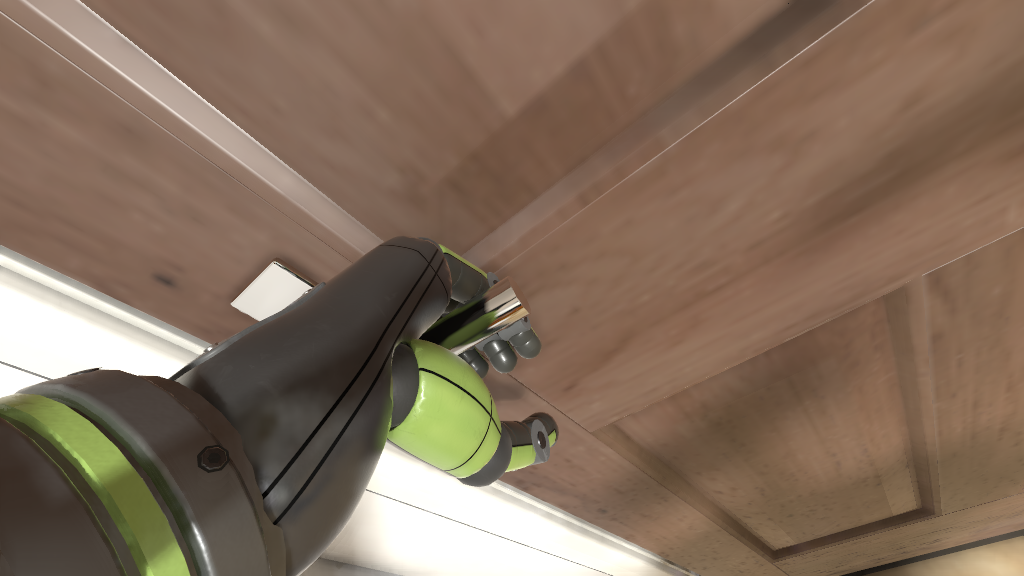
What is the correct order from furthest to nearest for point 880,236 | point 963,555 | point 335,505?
1. point 963,555
2. point 880,236
3. point 335,505

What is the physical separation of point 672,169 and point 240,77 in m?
0.182

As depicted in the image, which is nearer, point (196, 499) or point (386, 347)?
point (196, 499)

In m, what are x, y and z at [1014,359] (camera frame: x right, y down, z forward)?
(0.400, 0.057, 0.298)

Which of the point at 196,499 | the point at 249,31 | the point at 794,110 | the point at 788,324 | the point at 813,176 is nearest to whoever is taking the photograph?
the point at 196,499

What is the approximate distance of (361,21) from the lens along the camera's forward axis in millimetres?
132

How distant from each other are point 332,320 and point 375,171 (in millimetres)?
103

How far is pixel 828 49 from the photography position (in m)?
0.147

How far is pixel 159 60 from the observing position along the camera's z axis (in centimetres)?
14.1

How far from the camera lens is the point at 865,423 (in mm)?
353

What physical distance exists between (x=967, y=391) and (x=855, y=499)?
0.783ft

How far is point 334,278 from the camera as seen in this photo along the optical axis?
109 millimetres

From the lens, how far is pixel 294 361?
73 mm

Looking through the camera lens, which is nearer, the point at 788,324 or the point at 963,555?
the point at 788,324

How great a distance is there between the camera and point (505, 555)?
433 millimetres

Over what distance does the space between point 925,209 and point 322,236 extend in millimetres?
312

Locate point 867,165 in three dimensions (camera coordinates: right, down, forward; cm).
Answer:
(17.1, -5.9, 18.0)

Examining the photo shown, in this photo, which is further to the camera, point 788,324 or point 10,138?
point 788,324

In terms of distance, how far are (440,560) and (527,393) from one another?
29.5cm

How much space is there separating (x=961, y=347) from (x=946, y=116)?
0.219 metres

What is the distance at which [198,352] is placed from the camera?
8.46 inches

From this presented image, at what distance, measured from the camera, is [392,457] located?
285 millimetres

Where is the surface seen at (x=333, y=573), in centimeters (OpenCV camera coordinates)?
(-18.6, 29.7, 39.0)
